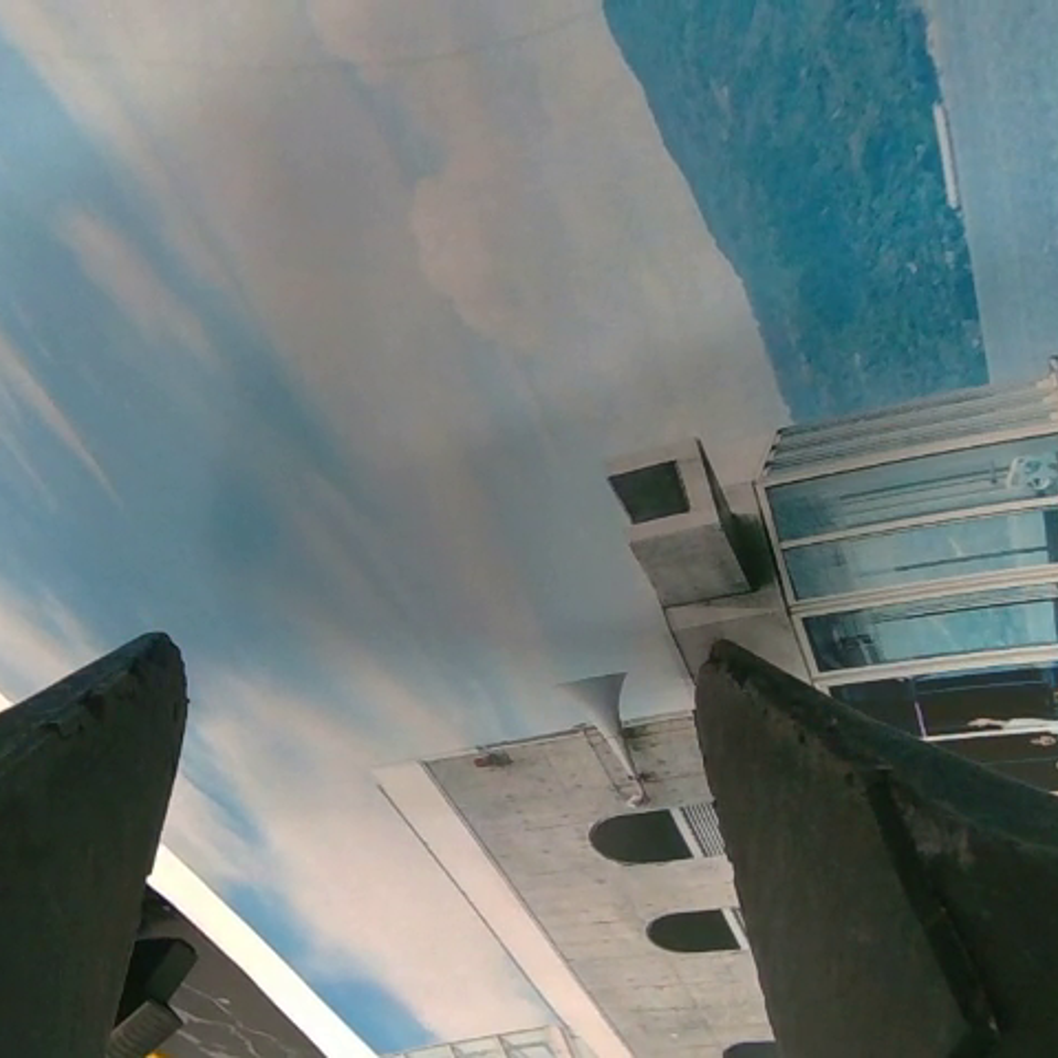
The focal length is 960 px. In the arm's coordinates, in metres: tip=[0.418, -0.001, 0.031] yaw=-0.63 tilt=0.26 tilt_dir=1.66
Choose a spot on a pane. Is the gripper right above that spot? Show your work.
Pane: at (1003, 541)
Spot straight below the gripper: (444, 621)
Error right in the image ~ 0.076 m
Error up in the image ~ 0.030 m
Image right, in the arm's axes = (cos(yaw), sin(yaw)) = (cos(-0.63), sin(-0.63)) = (0.808, -0.589)
Image up, in the arm's axes = (-sin(yaw), cos(yaw)) = (0.589, 0.808)
Move = error right * image right + error up * image up = 0.076 * (0.808, -0.589) + 0.030 * (0.589, 0.808) = (0.079, -0.021) m
New position = tip + move = (0.418, -0.001) + (0.079, -0.021) = (0.497, -0.022) m
Length of the move = sqrt(0.079**2 + (-0.021)**2) = 0.082 m
Lined up (within 0.02 m)? 0.082 >= 0.02, so no
